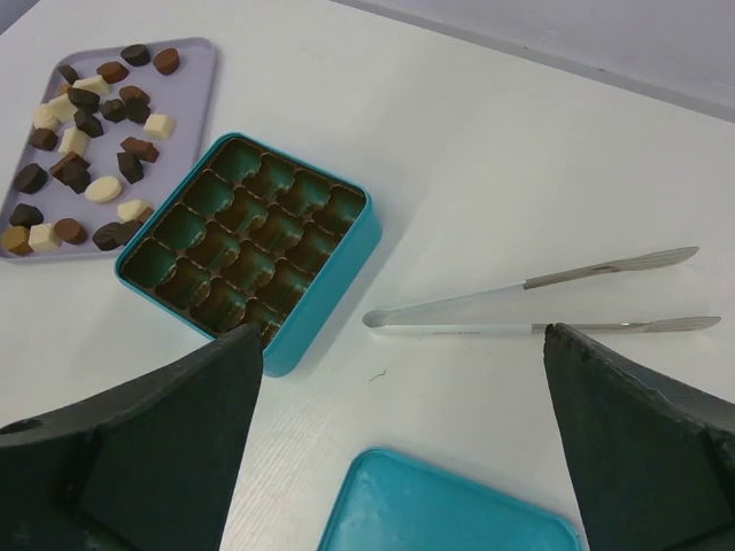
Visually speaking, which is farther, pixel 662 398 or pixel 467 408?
pixel 467 408

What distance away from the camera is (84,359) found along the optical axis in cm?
49.8

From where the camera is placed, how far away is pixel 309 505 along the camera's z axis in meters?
0.40

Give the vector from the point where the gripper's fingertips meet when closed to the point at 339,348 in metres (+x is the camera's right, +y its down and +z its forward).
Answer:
(-0.035, 0.049, 0.302)

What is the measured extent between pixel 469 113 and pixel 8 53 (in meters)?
0.65

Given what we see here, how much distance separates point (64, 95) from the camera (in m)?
0.63

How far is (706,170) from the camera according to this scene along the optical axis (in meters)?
0.45

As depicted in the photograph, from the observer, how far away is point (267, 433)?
432 millimetres

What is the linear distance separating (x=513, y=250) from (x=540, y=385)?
0.416 ft

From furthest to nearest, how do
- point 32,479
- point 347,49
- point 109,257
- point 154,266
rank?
point 347,49, point 109,257, point 154,266, point 32,479

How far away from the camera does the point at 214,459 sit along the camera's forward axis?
4.54 inches

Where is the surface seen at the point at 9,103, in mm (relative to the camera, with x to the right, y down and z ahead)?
(-461, -223, 678)

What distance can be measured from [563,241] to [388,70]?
0.29 metres

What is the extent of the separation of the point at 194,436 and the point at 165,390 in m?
0.01

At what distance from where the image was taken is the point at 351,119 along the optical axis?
0.56 meters

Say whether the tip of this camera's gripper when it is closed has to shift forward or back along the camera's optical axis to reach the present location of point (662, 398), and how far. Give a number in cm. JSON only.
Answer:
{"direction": "back", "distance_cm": 6.6}

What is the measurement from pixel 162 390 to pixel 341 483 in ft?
1.11

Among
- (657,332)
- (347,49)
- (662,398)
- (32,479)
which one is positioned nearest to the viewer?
(32,479)

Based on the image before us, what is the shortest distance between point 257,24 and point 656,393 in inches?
27.51

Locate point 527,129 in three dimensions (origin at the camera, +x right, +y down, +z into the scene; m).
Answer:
(0.170, -0.155, 0.513)

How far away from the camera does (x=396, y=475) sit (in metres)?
0.39

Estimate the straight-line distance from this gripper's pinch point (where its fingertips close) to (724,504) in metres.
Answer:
0.10

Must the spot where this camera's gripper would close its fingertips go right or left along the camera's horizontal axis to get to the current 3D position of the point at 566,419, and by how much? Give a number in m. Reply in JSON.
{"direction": "right", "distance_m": 0.041}

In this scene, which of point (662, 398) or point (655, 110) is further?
point (655, 110)

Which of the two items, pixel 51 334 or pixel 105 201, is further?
pixel 105 201

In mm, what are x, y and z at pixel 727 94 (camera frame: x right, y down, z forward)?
(373, -187, 481)

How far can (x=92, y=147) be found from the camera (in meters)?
0.61
